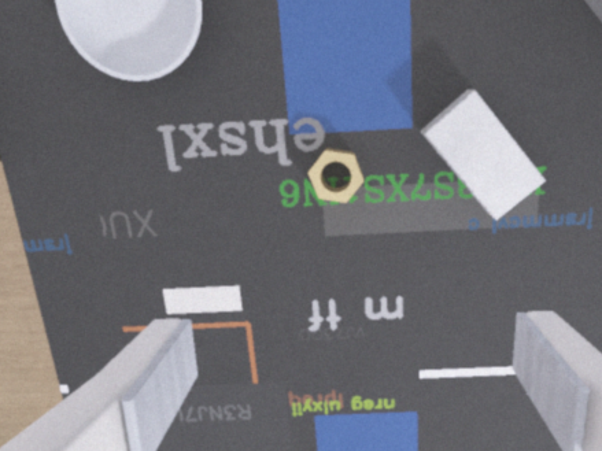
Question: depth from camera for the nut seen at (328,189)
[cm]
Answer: Roughly 32.8 centimetres.

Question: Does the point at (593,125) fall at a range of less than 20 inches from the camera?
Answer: Yep.

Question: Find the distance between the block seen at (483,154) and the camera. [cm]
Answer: Roughly 30.2 centimetres.

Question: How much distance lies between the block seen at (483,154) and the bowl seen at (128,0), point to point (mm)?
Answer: Roughly 242 millimetres.

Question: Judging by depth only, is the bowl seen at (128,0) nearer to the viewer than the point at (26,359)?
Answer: Yep.

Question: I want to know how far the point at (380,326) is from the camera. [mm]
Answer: Roughly 365 millimetres.

